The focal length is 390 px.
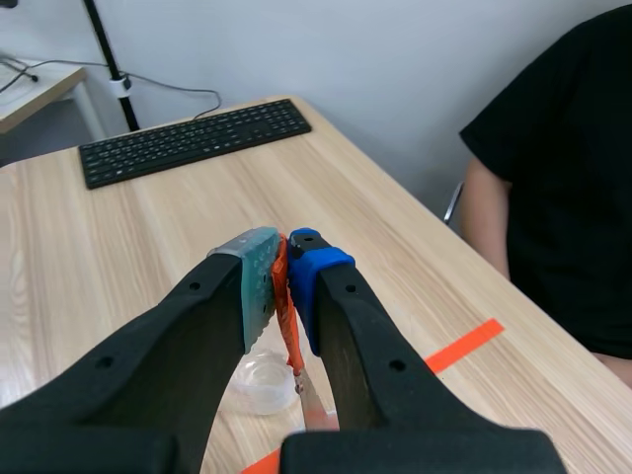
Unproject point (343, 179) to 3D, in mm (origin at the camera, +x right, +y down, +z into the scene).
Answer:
(37, -98, 680)

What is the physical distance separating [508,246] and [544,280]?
85mm

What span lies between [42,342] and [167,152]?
374 mm

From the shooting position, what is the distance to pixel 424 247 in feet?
1.89

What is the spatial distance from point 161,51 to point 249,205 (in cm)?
51.0

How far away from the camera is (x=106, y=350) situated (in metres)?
0.07

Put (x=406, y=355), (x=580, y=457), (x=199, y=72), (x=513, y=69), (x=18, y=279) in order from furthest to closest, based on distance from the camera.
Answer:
(x=199, y=72)
(x=513, y=69)
(x=18, y=279)
(x=580, y=457)
(x=406, y=355)

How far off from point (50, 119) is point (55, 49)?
0.18 meters

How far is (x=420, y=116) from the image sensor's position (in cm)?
87.0

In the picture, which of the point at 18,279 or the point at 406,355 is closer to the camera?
the point at 406,355

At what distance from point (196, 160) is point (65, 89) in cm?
49.3

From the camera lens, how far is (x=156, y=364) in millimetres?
68

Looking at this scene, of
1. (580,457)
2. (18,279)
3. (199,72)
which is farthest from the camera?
(199,72)

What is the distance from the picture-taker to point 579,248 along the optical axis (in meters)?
0.58

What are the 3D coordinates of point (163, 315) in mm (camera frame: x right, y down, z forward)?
(-31, 16, 75)

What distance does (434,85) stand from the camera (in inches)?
32.12

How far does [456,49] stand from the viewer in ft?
2.49

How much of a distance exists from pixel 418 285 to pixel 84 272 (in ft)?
1.50

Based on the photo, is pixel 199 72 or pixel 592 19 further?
pixel 199 72

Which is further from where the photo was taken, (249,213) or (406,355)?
(249,213)

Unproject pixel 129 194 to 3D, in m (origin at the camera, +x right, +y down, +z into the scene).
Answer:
(-0.319, -0.068, 0.639)

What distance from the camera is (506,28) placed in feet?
2.35

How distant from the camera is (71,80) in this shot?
36.51 inches
